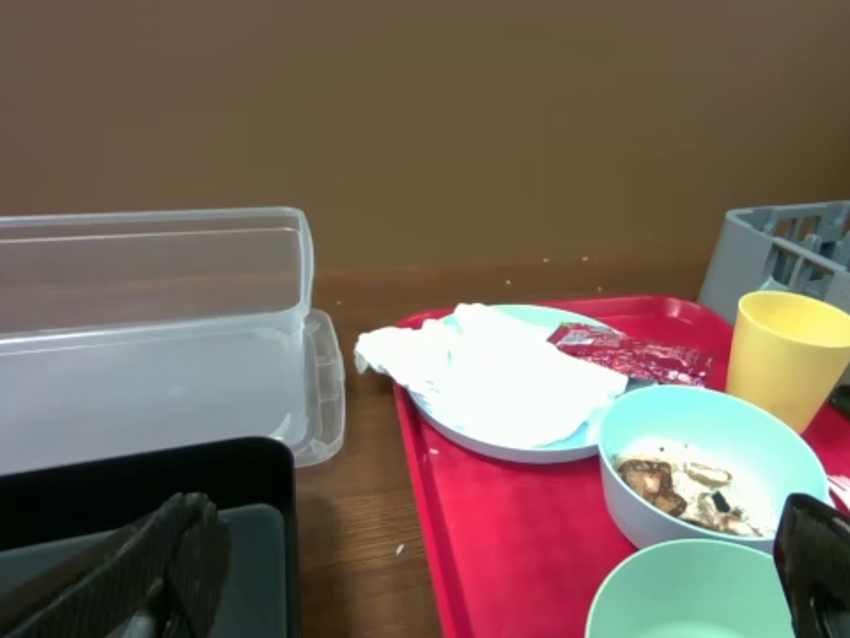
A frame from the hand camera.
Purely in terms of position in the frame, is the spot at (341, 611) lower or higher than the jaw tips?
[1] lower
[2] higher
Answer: [1] lower
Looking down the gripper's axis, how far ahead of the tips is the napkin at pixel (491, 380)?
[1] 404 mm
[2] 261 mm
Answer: [2] 261 mm
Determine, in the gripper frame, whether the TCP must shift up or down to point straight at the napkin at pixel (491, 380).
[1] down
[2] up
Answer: [1] down
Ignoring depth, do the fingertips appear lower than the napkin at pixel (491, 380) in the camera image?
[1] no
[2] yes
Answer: [2] yes
